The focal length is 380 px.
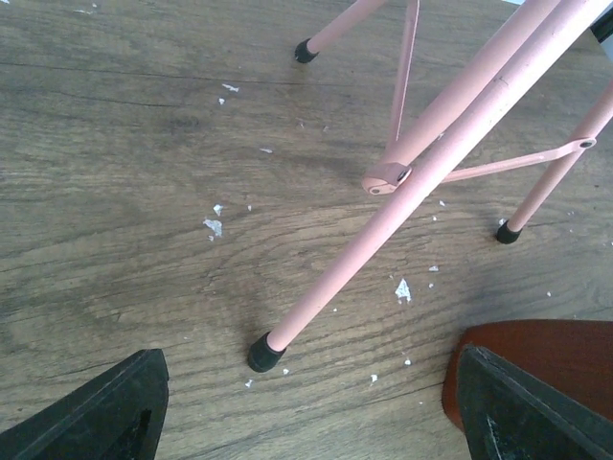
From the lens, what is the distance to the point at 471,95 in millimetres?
154

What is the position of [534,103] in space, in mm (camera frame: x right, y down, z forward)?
(317, -184, 525)

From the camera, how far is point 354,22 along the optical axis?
1.001 feet

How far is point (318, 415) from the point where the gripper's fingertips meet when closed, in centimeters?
18.1

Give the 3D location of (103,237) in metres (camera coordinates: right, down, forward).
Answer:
(-0.138, 0.003, 0.250)

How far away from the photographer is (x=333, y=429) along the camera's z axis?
0.253 meters

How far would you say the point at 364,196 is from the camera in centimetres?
34.4

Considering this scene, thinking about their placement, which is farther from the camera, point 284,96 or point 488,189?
point 488,189

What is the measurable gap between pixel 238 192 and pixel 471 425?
24.5cm

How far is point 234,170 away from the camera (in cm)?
30.7

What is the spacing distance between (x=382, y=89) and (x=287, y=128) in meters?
0.139

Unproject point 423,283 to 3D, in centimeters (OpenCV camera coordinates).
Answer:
(10.0, 4.4, 32.9)

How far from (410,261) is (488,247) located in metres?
0.101

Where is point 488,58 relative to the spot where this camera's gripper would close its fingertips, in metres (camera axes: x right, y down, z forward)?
(0.070, -0.104, 0.052)

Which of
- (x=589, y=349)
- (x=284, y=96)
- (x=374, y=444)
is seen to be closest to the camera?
(x=589, y=349)

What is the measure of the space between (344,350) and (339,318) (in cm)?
2.3

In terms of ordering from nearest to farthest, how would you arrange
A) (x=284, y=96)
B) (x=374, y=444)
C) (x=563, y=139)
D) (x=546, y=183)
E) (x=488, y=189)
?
1. (x=374, y=444)
2. (x=546, y=183)
3. (x=284, y=96)
4. (x=488, y=189)
5. (x=563, y=139)

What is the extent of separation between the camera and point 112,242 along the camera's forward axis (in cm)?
25.0

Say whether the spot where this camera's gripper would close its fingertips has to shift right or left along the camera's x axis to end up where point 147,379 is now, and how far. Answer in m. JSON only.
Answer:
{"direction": "left", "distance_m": 0.037}

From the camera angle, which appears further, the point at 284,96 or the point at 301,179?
the point at 284,96

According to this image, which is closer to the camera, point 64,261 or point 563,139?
point 64,261

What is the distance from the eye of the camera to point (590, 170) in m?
0.506

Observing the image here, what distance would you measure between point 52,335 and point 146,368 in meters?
0.178

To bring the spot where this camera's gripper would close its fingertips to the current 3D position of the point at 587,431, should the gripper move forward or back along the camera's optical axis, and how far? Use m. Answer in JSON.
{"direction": "back", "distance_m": 0.040}

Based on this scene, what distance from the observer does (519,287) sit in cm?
36.8

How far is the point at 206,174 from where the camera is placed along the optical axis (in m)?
0.296

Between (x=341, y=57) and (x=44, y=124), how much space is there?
0.293m
